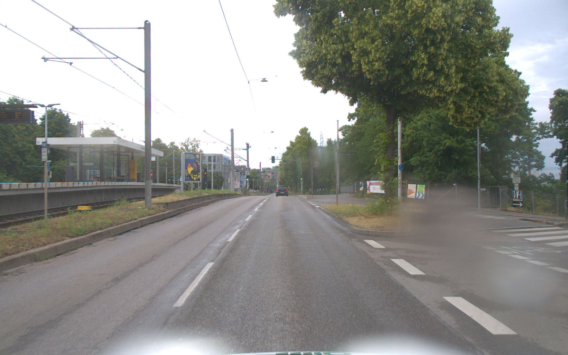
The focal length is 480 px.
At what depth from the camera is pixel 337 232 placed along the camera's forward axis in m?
13.4

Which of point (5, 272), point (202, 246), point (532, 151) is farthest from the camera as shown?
point (532, 151)

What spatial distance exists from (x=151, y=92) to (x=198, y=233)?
8.43 m

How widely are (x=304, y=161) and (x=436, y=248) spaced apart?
227 ft

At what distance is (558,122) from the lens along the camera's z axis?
44.4 meters

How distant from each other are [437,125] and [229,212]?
19.1m

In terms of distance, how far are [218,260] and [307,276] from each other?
6.89 ft

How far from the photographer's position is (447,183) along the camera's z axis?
3567 centimetres

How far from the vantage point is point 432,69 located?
49.3 feet

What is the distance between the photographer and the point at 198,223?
16.4 meters

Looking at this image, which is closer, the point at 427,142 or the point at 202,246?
the point at 202,246

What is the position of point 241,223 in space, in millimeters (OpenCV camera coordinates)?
(-1611, 1578, 16219)

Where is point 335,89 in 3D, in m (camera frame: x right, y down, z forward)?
(1.56, -2.68, 15.82)

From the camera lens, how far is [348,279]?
721 centimetres

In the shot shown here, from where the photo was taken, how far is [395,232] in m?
13.1

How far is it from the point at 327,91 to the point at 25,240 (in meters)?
11.4

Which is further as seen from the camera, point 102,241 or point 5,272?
point 102,241

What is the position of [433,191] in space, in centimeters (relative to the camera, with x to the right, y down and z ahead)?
(1078, 121, 3545)

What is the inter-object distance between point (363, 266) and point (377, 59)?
26.7ft

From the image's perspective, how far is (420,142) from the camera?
39381 mm

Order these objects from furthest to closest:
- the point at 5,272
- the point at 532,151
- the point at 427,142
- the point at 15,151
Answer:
the point at 15,151 → the point at 532,151 → the point at 427,142 → the point at 5,272

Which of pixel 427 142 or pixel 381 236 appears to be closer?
pixel 381 236

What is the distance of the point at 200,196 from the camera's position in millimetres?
28843
